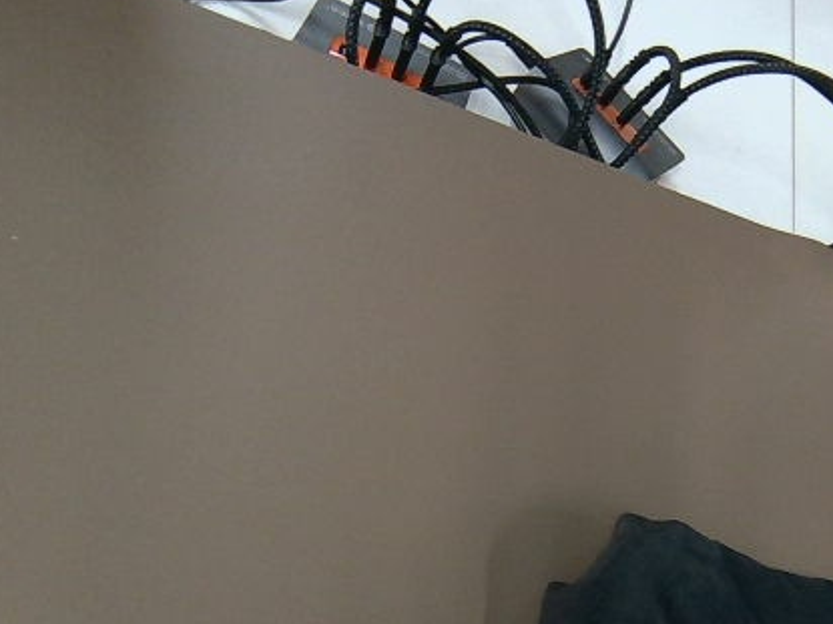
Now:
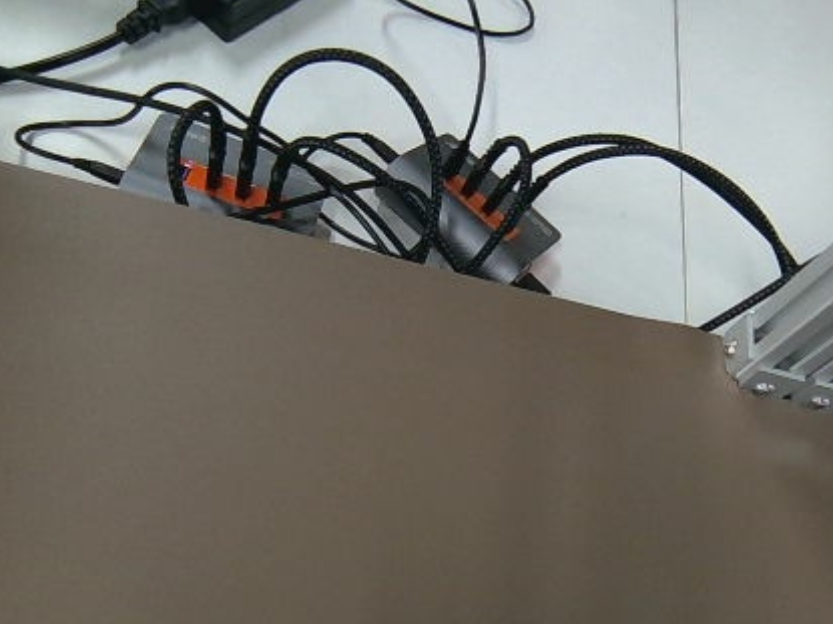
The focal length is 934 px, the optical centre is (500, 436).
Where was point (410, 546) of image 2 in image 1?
[560, 408]
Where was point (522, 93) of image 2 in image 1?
[650, 20]
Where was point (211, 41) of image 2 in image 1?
out of view
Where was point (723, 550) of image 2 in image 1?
out of view
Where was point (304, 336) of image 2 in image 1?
[467, 203]
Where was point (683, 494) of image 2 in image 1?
[807, 396]
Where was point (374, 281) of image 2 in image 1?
[532, 162]
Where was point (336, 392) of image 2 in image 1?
[495, 259]
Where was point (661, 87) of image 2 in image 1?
[778, 32]
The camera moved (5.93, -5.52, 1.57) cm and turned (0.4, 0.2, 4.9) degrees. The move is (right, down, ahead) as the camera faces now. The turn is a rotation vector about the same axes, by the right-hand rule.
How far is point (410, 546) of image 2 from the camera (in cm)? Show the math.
Same point in image 1: (560, 408)
Lens distortion: small
Without the rotation = (560, 408) rotated by (-0.4, -0.2, -4.9) degrees = (554, 410)
Disparity in x = 554 − 410 = 144 px
Pixels from centre = 554 − 500 = 54 px
Depth = (focal length × move right − pixels from centre × move ahead) ÷ disparity = (934 × 5.93 − 54 × 1.57) ÷ 144 = (5538.62 − 84.78) ÷ 144 = 5453.84 ÷ 144 = 37.9 cm
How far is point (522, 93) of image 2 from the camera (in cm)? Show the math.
Same point in image 1: (650, 20)
Lens distortion: small
Without the rotation = (650, 20) rotated by (-0.4, -0.2, -4.9) degrees = (611, 17)
Disparity in x = 611 − 522 = 89 px
Pixels from centre = 611 − 500 = 111 px
Depth = (focal length × move right − pixels from centre × move ahead) ÷ disparity = (934 × 5.93 − 111 × 1.57) ÷ 89 = (5538.62 − 174.27) ÷ 89 = 5364.35 ÷ 89 = 60.3 cm
